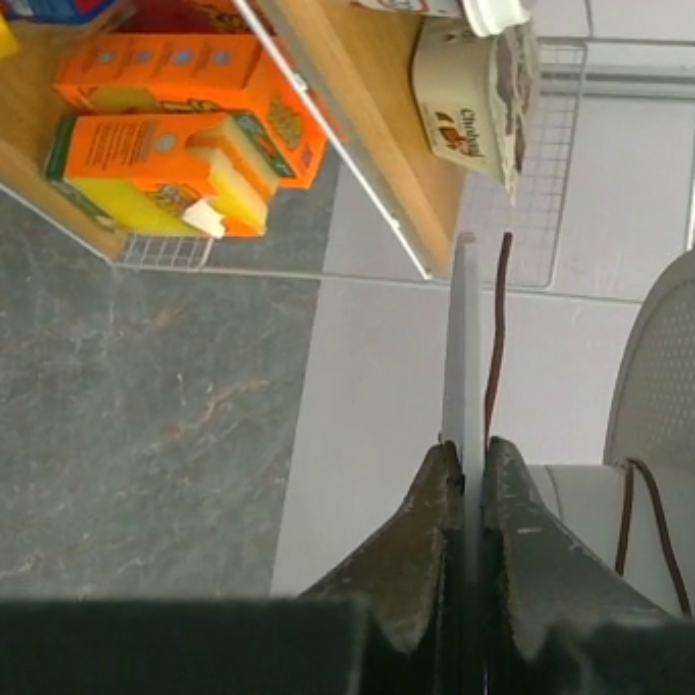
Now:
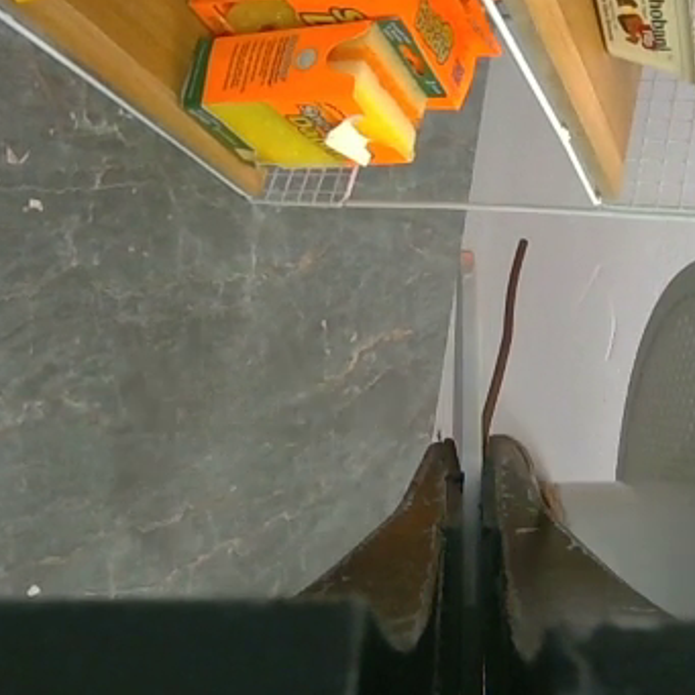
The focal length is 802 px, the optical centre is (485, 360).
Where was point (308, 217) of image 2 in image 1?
[166, 276]
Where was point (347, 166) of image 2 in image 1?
[203, 236]
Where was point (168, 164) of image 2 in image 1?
[28, 229]
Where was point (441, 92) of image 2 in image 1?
[291, 174]
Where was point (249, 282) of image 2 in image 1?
[106, 338]
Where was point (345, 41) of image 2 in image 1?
[202, 130]
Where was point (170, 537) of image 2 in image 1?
[20, 585]
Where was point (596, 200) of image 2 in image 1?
[426, 275]
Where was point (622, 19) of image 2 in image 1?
[443, 130]
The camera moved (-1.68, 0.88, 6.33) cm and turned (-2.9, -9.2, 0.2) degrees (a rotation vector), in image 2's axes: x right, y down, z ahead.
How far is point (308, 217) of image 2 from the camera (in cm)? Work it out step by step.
Same point in image 1: (166, 276)
Lens distortion: small
With the camera's turn undone = (166, 276) rotated by (2.9, 9.2, -0.2) degrees = (306, 241)
Disparity in y = 241 - 217 = 24 px
Pixels from centre = 241 - 360 = -119 px
Depth = (focal length * move down - pixels from centre * move ahead) / disparity = (802 * 0.88 - (-119) * 6.33) / 24 = (705.76 - (-753.27)) / 24 = 1459.03 / 24 = 60.8 cm
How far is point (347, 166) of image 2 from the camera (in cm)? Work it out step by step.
Same point in image 1: (203, 236)
Lens distortion: small
With the camera's turn undone = (203, 236) rotated by (2.9, 9.2, -0.2) degrees = (339, 201)
Disparity in y = 201 - 166 = 35 px
Pixels from centre = 201 - 360 = -159 px
Depth = (focal length * move down - pixels from centre * move ahead) / disparity = (802 * 0.88 - (-159) * 6.33) / 35 = (705.76 - (-1006.47)) / 35 = 1712.23 / 35 = 48.9 cm
